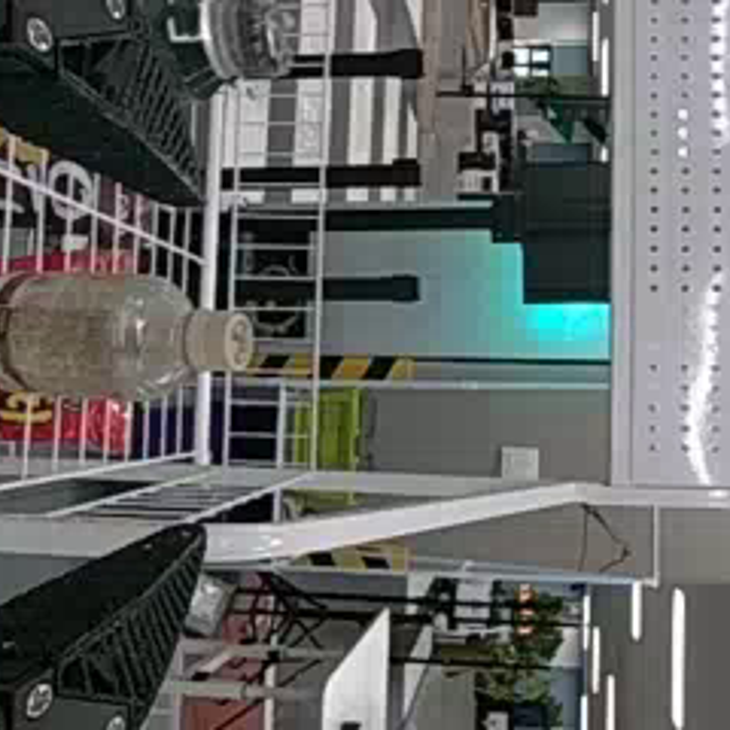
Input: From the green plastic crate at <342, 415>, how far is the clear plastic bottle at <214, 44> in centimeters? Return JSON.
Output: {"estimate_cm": 159.0}
